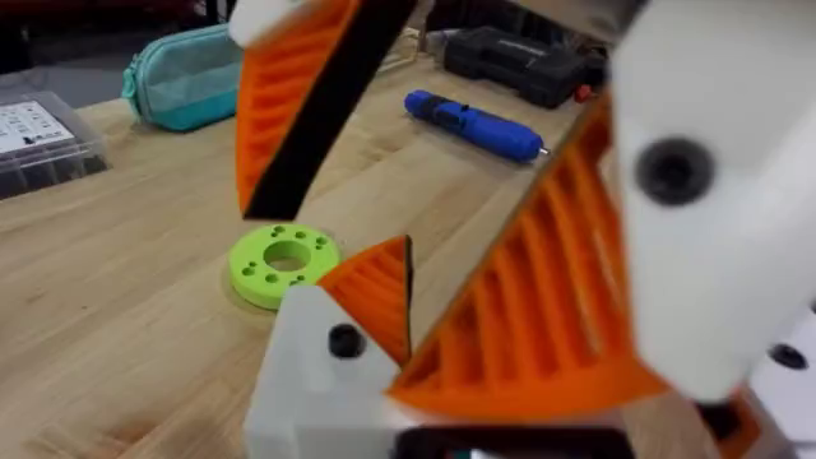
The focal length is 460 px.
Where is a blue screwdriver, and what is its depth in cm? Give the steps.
Location: (505, 138)
Edges: (470, 142), (481, 111)
Apparent size = sqrt((481 - 470)**2 + (142 - 111)**2) = 33 px
Physical size ~ 4.5 cm
Distance = focal length * physical size / apparent size = 460 * 4.5 / 33 = 62.7 cm
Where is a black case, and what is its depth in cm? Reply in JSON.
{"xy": [539, 69], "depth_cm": 79.1}
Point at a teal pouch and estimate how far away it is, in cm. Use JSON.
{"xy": [182, 74], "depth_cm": 53.5}
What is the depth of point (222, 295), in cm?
36.5
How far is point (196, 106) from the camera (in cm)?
55.2
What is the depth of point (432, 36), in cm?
92.3
